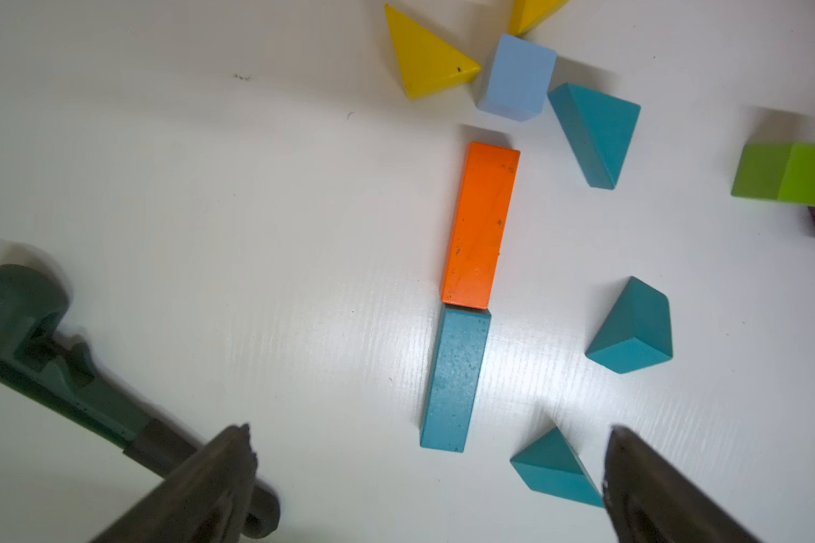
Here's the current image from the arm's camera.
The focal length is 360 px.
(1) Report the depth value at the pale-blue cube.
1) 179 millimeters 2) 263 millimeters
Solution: 1
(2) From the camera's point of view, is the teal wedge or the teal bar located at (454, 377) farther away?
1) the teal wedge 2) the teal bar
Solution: 2
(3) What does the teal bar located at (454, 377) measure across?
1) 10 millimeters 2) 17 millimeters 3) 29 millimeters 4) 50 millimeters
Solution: 3
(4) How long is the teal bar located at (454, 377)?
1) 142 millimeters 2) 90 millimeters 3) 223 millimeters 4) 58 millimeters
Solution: 2
